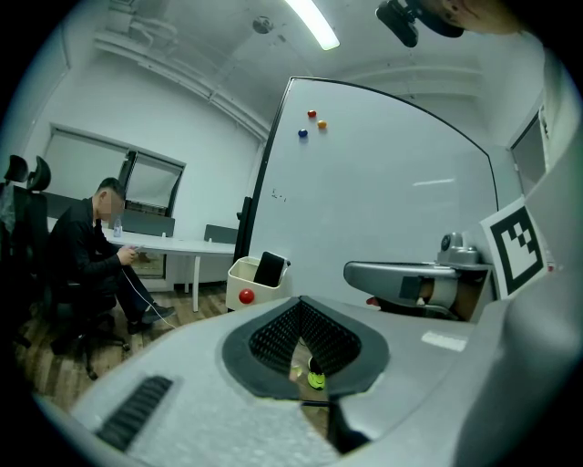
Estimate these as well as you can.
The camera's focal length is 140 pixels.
distance the box at column 245, row 275 to the point at column 256, row 160 = 2.6 meters
distance the point at column 383, row 234 to the point at column 216, row 131 = 2.6 meters
distance the point at column 195, row 181 to the point at column 172, row 187 = 0.4 meters
distance the point at column 247, row 164 to the point at column 297, row 295 = 2.6 meters
the box at column 245, row 275 distance from lens = 0.3 meters
the point at column 172, row 187 distance from lens = 1.6 meters
depth reading for the point at column 195, row 181 = 1.7 meters
